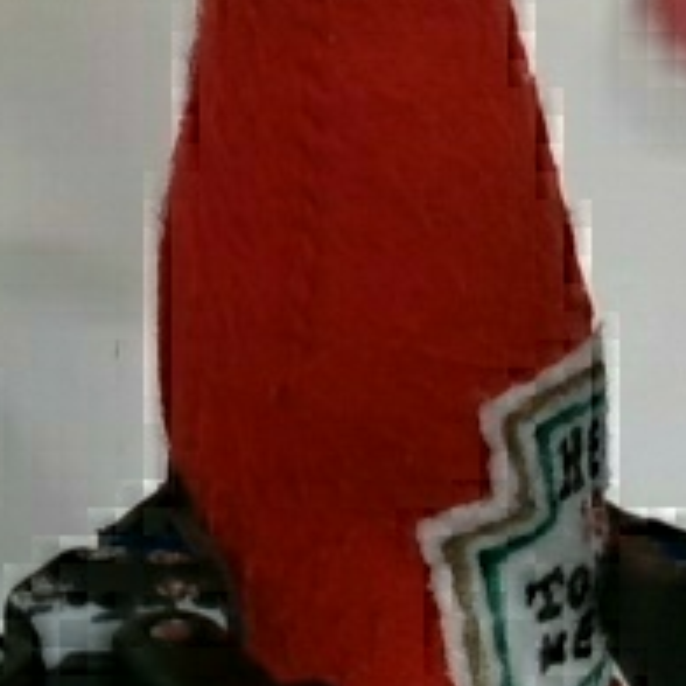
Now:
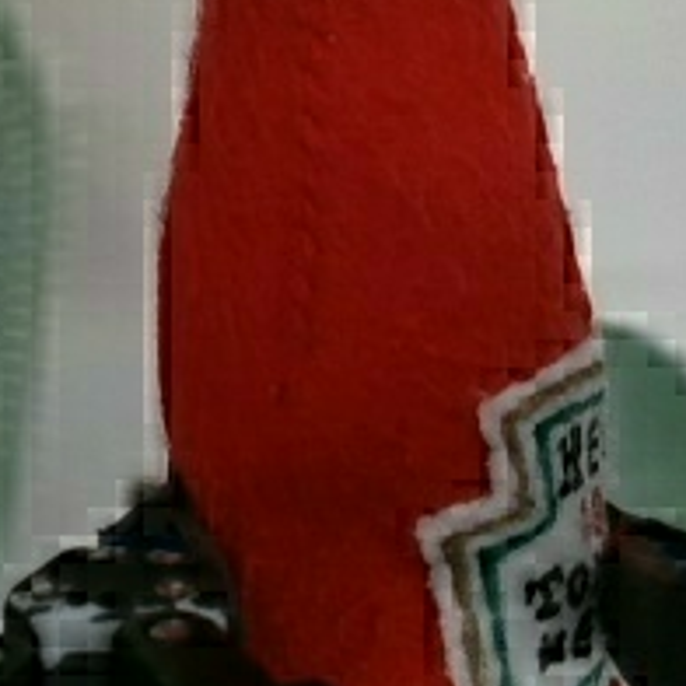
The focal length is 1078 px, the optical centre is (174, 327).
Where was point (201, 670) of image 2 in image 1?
on the gripper
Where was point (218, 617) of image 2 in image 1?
on the gripper
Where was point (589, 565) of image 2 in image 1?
on the gripper
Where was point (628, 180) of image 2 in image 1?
out of view
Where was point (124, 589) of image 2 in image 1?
on the gripper
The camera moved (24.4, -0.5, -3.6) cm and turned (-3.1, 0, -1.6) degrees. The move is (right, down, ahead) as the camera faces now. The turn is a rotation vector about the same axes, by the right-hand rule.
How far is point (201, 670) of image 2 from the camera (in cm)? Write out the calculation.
Same point in image 1: it moves with the camera, so can't triangulate
Estimated depth ≈ 10.2 cm
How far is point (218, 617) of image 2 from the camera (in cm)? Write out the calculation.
Same point in image 1: it moves with the camera, so can't triangulate
Estimated depth ≈ 11.4 cm
